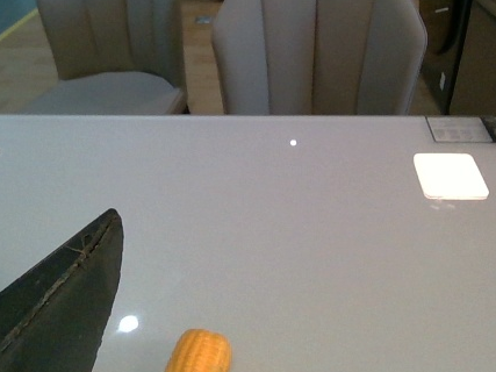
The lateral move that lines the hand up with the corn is 7 cm left.
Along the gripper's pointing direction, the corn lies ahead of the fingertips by 14 cm.
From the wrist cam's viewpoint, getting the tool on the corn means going down.
